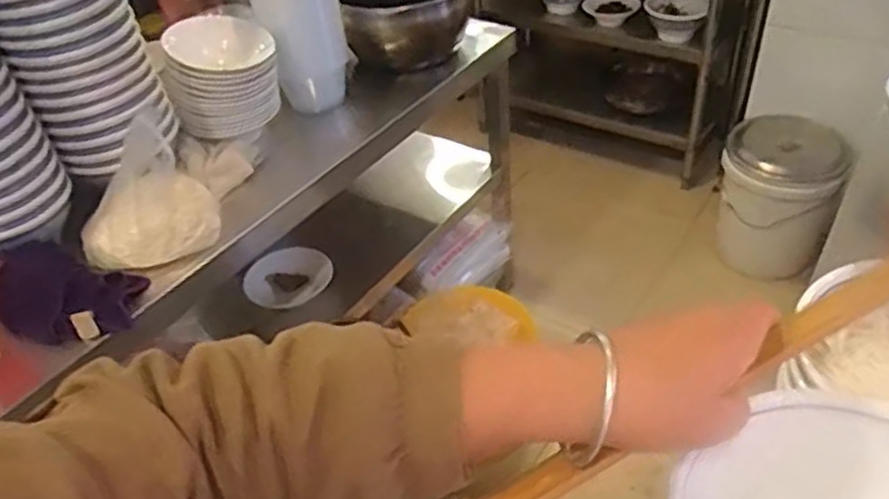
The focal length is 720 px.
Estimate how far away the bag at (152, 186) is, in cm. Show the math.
Endpoints: (141, 112), (141, 270)
Real size ~ 22.9 cm
Size in pixels = 270 - 112 = 158 px
Depth = focal length * real size / size in pixels = 720 * 22.9 / 158 = 104.4 cm
